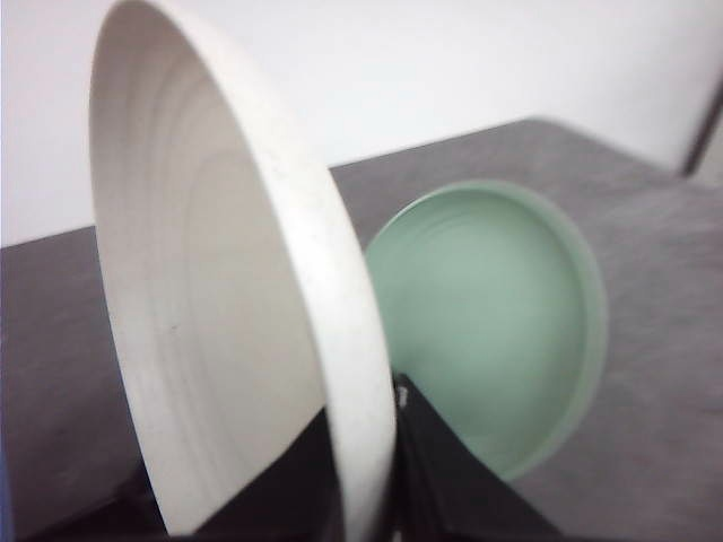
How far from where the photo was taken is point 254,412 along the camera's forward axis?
0.197m

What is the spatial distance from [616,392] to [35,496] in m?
0.443

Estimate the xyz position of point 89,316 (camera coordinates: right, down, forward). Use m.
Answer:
(-0.266, 0.043, 0.479)

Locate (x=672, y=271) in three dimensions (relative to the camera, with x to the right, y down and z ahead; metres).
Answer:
(0.334, 0.001, 0.583)

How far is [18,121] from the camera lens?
20.81 inches

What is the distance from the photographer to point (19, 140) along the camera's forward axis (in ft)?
1.764

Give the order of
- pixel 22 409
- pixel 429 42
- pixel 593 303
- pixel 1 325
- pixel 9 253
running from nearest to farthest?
pixel 593 303
pixel 22 409
pixel 1 325
pixel 9 253
pixel 429 42

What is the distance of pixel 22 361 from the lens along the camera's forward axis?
0.434 m

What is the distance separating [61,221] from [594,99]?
0.865 metres

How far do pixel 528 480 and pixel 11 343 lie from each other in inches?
17.59

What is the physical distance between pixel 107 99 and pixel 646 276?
1.828ft

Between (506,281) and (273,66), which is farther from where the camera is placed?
(273,66)

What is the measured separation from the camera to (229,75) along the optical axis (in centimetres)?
8.8

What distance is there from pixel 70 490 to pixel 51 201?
0.366 metres

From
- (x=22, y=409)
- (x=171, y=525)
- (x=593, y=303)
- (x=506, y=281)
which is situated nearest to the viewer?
(x=171, y=525)

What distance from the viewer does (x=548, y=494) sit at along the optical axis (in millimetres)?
365

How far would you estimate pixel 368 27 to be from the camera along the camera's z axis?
2.273 feet

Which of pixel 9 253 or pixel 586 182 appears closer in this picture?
pixel 9 253

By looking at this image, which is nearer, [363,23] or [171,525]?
[171,525]

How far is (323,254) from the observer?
0.079m

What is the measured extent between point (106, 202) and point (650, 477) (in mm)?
395

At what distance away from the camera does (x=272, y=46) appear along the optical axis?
0.640 meters

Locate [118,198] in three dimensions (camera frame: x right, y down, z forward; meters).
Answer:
(-0.108, -0.030, 0.216)
